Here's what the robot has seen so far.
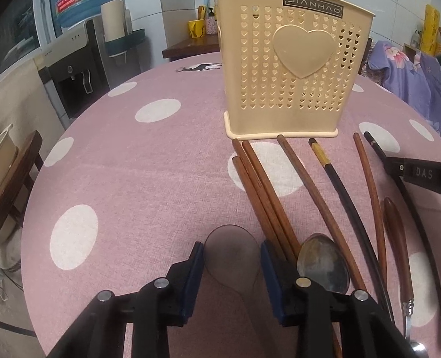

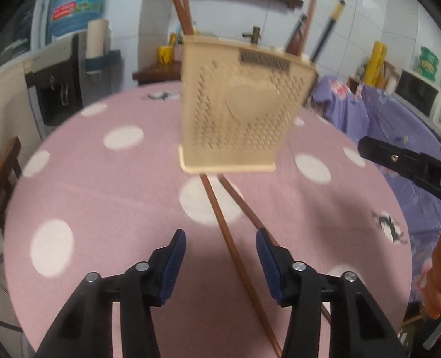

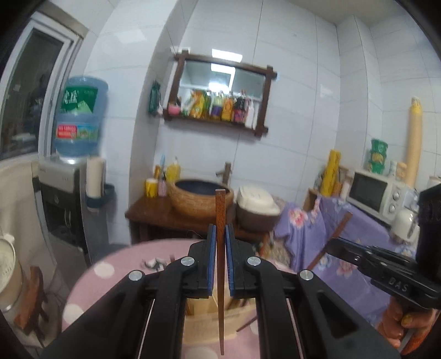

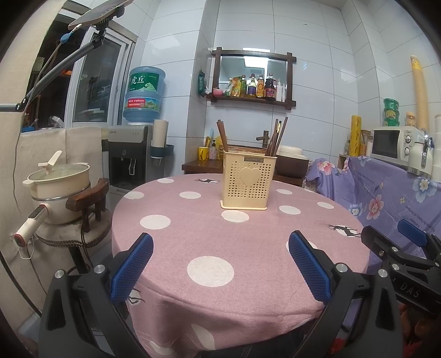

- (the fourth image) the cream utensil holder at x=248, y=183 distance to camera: 17.7 inches
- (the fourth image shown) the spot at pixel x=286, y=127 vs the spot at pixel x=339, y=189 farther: the spot at pixel x=286, y=127
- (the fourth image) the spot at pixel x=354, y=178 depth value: 38.2 inches
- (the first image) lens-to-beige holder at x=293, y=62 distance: 5.3 inches
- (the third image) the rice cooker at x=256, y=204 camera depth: 31.5 inches
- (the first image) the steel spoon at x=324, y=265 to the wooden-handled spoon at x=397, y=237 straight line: 3.0 inches
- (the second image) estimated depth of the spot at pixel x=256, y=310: 4.6 inches
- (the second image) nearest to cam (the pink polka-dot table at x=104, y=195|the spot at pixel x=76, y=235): the spot at pixel x=76, y=235
